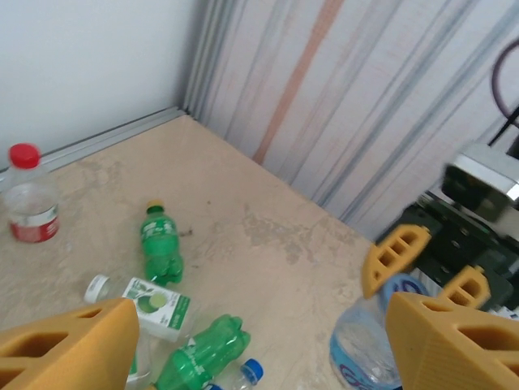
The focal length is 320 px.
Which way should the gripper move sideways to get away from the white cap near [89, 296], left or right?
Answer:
right
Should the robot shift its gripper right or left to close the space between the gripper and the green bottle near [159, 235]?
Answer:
left
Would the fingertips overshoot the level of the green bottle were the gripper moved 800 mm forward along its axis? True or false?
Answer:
True.
